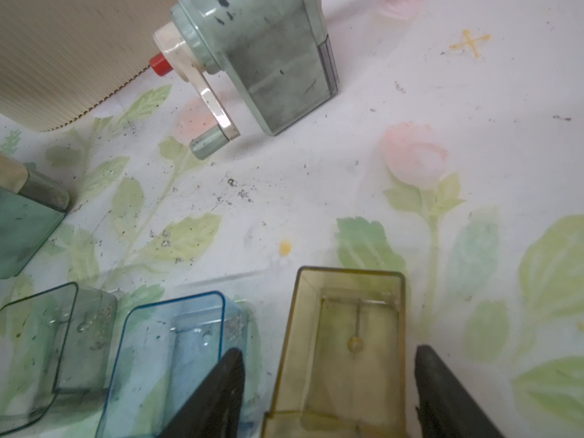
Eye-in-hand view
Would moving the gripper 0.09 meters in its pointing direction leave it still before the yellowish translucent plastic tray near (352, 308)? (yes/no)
No
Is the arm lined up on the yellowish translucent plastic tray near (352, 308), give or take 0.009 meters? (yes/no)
No
